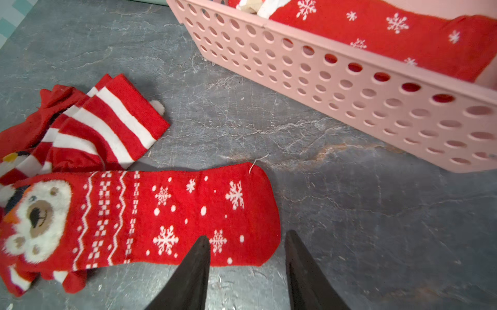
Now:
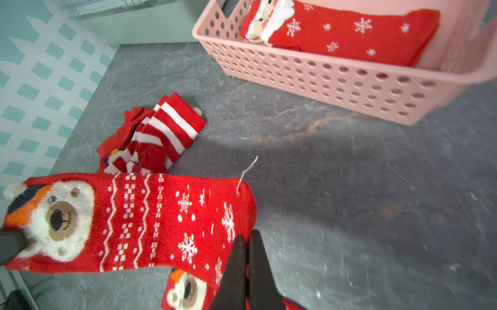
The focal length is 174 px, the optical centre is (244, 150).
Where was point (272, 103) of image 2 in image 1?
[268, 112]
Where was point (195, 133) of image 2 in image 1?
[151, 140]
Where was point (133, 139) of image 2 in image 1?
[46, 139]
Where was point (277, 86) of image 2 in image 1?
[278, 88]
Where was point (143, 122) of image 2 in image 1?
[66, 112]
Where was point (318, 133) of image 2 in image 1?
[331, 165]
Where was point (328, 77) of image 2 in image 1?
[371, 92]
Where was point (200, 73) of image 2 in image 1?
[166, 50]
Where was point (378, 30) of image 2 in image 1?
[416, 34]
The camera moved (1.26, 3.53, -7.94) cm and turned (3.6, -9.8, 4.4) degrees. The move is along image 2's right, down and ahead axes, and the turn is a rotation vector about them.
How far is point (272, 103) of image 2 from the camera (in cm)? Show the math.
Match in image 1: (268, 112)
Lens distortion: small
Without the rotation = (268, 112) rotated by (-3.6, 9.8, -4.4) degrees = (296, 119)
Shift in x = 296 − 272 = 24 px
Pixels from centre = 296 − 244 = 52 px
Depth = (focal length × move right − pixels from centre × move ahead) ÷ shift = (174 × 1.26 − 52 × (-7.94)) ÷ 24 = (219.24 − (-412.88)) ÷ 24 = 632.12 ÷ 24 = 26.3 cm
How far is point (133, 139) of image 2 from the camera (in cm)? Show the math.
Match in image 1: (46, 139)
Lens distortion: small
Without the rotation = (46, 139) rotated by (-3.6, 9.8, -4.4) degrees = (104, 163)
Shift in x = 104 − 133 = -29 px
Pixels from centre = 104 − 244 = -140 px
Depth = (focal length × move right − pixels from centre × move ahead) ÷ shift = (174 × 1.26 − (-140) × (-7.94)) ÷ (-29) = (219.24 − 1111.6) ÷ (-29) = -892.36 ÷ (-29) = 30.8 cm
